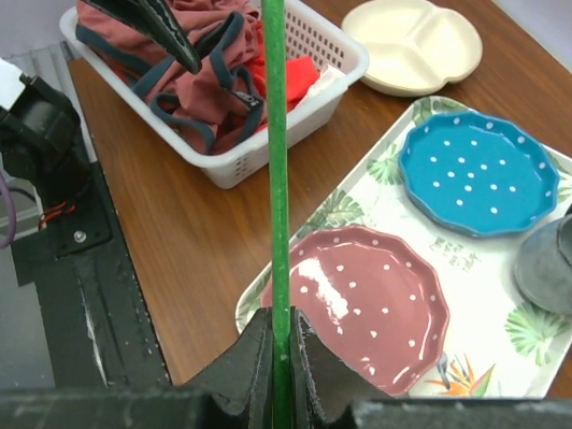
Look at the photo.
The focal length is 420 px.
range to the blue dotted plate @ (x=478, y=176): 536 mm
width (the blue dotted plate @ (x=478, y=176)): 192 mm
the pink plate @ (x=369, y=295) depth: 466 mm
